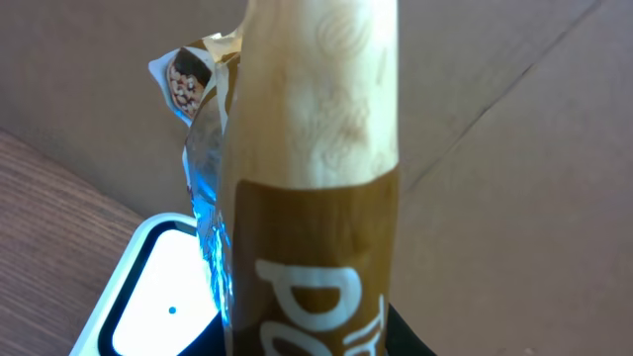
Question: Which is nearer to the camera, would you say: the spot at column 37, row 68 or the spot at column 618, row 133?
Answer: The spot at column 618, row 133, I think.

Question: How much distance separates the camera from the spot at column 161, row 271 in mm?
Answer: Around 186mm.

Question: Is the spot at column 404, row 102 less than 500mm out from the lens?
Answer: Yep

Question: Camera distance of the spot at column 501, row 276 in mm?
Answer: Looks like 260mm.

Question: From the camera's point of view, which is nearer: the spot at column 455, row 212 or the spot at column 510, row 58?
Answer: That would be the spot at column 510, row 58.

